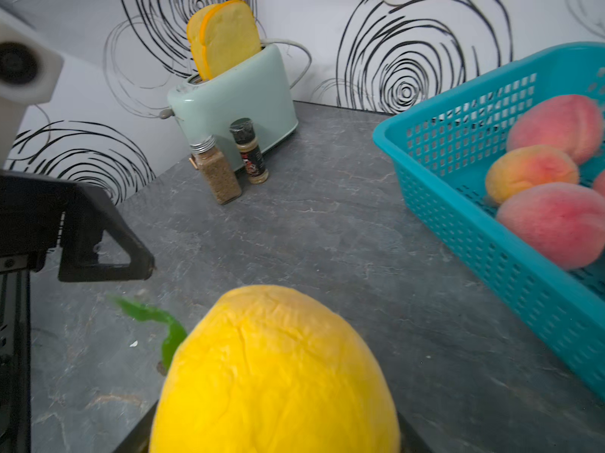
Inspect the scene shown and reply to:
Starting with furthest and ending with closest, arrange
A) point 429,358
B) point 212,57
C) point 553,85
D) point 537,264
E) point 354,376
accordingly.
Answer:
1. point 212,57
2. point 553,85
3. point 429,358
4. point 537,264
5. point 354,376

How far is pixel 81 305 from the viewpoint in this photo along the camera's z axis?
0.37 meters

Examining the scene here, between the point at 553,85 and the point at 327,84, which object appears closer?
the point at 553,85

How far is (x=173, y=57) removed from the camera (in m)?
0.59

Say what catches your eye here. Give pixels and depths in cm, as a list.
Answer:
- dark label (253, 158): 44.2 cm

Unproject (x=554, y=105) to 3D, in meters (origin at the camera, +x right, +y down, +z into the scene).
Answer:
(0.272, -0.124, 0.314)

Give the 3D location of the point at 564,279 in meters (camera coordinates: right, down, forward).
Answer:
(0.149, 0.029, 0.167)

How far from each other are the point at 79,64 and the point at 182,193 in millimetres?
321

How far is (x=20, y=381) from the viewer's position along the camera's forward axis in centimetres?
30.0

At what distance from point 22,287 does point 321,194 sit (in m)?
0.59

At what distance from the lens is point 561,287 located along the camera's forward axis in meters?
0.16

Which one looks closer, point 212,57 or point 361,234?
point 361,234

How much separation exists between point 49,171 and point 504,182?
31.26 inches

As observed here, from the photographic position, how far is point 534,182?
0.912 feet

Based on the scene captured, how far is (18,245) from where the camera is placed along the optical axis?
5.58 inches

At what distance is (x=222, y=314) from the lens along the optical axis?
0.224ft

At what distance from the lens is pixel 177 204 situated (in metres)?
0.49

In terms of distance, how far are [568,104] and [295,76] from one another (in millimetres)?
548
